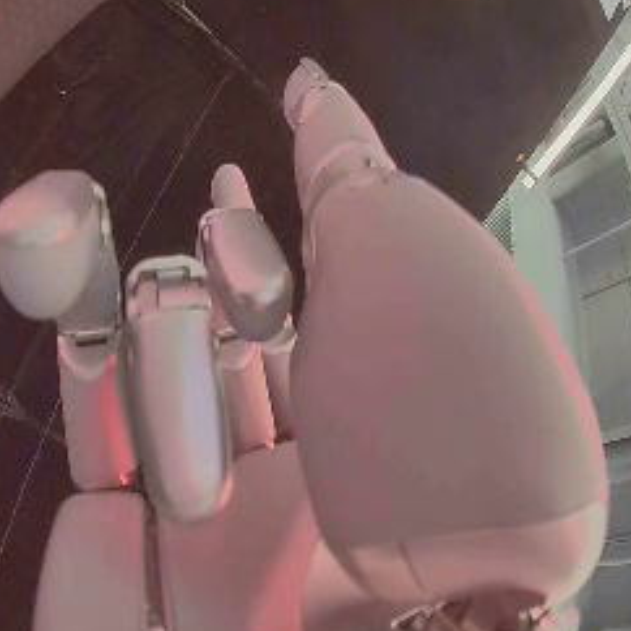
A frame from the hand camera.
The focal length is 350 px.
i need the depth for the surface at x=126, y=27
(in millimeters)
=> About 674 mm
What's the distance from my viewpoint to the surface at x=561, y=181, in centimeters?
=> About 264.0 cm
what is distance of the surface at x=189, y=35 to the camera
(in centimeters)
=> About 79.7 cm
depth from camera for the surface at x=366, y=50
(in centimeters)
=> About 90.7 cm
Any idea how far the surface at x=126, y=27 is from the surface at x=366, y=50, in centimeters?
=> About 68.0 cm
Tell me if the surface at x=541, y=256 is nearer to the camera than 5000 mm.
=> Yes
